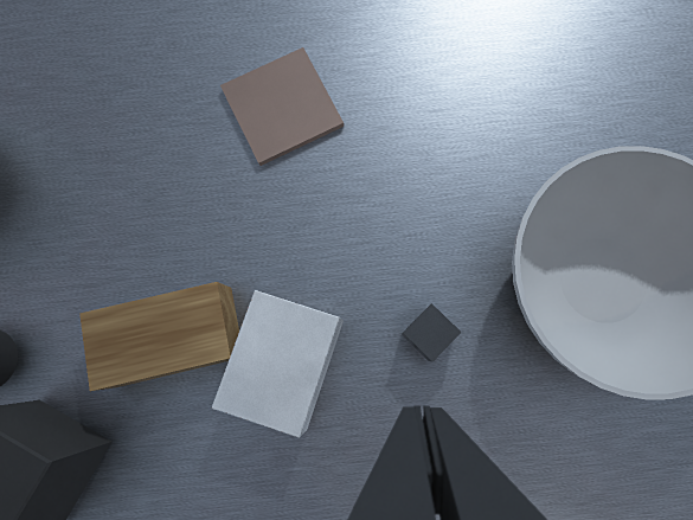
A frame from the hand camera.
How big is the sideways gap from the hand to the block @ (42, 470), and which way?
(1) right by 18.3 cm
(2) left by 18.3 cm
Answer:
2
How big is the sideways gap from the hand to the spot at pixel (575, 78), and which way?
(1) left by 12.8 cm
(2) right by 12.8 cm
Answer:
2
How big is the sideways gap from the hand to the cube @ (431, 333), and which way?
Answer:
right by 1.9 cm
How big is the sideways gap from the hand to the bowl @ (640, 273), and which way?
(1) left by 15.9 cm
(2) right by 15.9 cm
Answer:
2
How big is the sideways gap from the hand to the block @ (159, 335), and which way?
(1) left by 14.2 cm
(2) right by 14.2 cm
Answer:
1
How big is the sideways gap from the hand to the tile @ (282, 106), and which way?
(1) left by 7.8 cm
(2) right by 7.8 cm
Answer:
1
